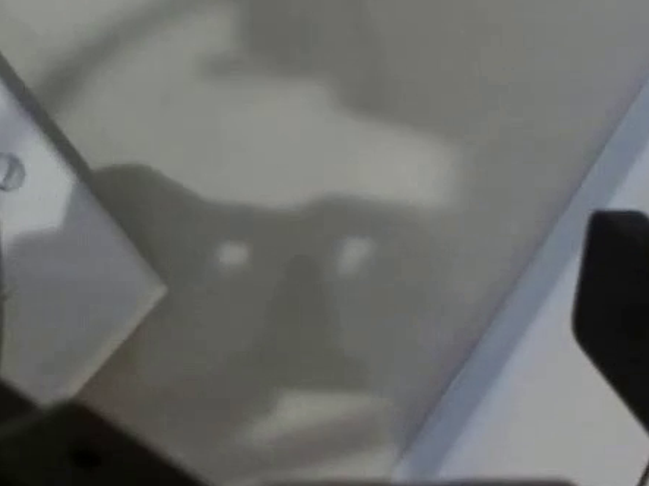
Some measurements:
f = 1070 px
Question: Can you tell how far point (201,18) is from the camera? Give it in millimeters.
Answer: 235 mm

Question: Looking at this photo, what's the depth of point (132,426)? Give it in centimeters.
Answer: 21.0 cm

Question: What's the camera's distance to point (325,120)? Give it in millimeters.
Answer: 256 mm

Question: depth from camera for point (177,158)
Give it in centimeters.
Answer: 22.6 cm

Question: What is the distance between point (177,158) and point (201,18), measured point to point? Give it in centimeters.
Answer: 3.4 cm

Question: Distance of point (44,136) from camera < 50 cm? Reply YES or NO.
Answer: YES

